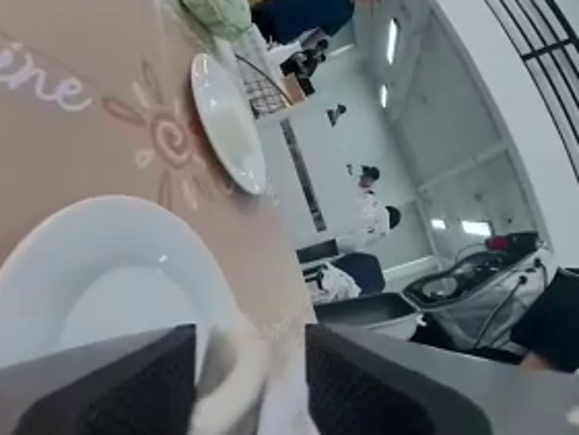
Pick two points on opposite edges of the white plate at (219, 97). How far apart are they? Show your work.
Actual span ≈ 14.7 cm
Opposite edges: (205, 54), (251, 193)
Span in pixels = √((251 - 205)² + (193 - 54)²) = 146 px
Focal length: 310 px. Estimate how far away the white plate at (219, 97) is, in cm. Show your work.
Distance from the camera = focal length × actual span / span in pixels = 310 × 14.7 / 146 = 31.2 cm
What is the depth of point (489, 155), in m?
2.880
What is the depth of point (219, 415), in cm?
13.0
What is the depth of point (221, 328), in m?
0.160
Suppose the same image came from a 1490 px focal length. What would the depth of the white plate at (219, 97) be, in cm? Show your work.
Distance from the camera = focal length × actual span / span in pixels = 1490 × 14.7 / 146 = 150.0 cm
